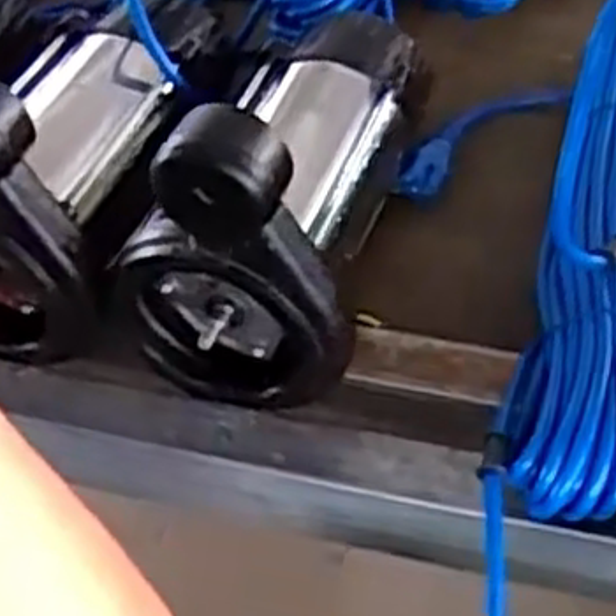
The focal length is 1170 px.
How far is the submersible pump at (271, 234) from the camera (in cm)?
61.9
